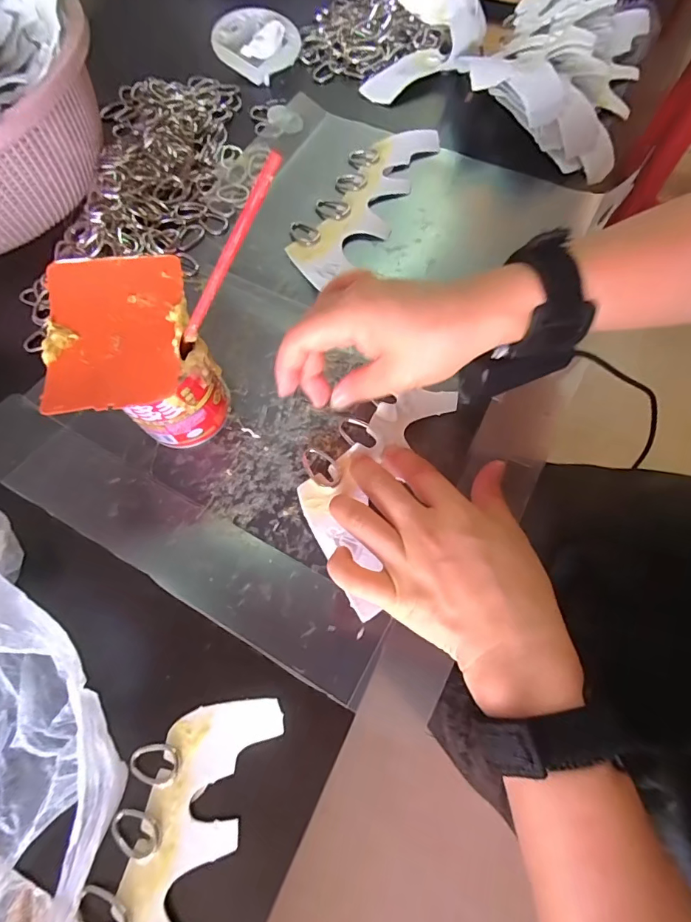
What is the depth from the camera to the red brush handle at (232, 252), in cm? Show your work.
Edges: (277, 152), (181, 355)
Physical size parallel to the image plane ≈ 11.5 cm
Apparent size = sqrt((277 - 181)^2 + (355 - 152)^2) = 225 px
Focal length ≈ 460 px
Distance from the camera = focal length * physical size / apparent size = 460 * 11.5 / 225 = 23.5 cm
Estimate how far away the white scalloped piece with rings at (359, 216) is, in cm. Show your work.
Edges: (436, 130), (312, 286)
Physical size parallel to the image plane ≈ 17.2 cm
Apparent size = sqrt((436 - 312)^2 + (286 - 130)^2) = 199 px
Distance from the camera = focal length * physical size / apparent size = 460 * 17.2 / 199 = 39.8 cm
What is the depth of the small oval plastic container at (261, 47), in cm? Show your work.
Edges: (210, 44), (302, 45)
Physical size parallel to the image plane ≈ 9.2 cm
Apparent size = sqrt((302 - 210)^2 + (45 - 44)^2) = 92 px
Distance from the camera = focal length * physical size / apparent size = 460 * 9.2 / 92 = 46.0 cm
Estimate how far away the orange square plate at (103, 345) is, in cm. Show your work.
Edges: (109, 258), (109, 409)
Physical size parallel to the image plane ≈ 9.0 cm
Apparent size = 409 - 258 = 151 px
Distance from the camera = focal length * physical size / apparent size = 460 * 9.0 / 151 = 27.4 cm
